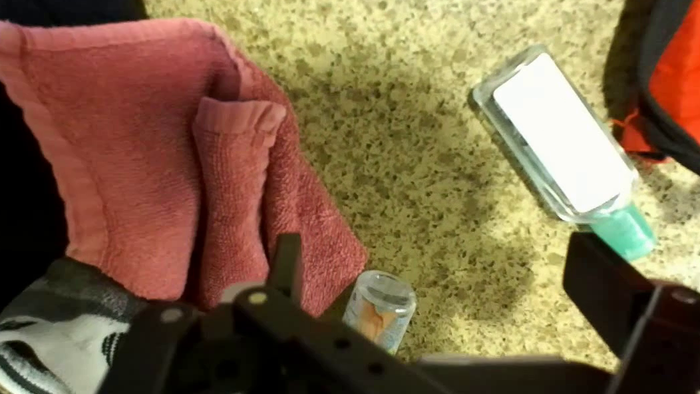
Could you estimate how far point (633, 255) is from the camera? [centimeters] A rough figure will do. 24 cm, roughly.
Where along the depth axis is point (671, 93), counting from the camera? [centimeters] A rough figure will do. 21 cm from the camera.
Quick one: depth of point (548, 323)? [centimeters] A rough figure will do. About 28 cm.
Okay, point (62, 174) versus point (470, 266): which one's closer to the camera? It looks like point (62, 174) is nearer.
